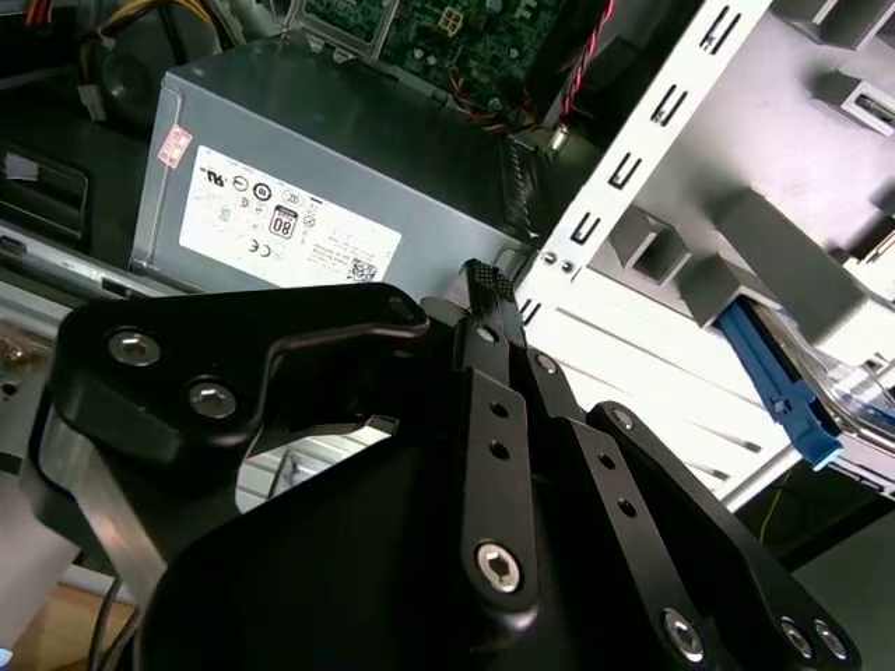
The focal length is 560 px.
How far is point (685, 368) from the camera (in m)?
0.426
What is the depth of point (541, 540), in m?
0.082
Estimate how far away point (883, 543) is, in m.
1.575
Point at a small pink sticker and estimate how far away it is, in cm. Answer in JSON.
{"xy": [175, 147], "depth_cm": 19.3}
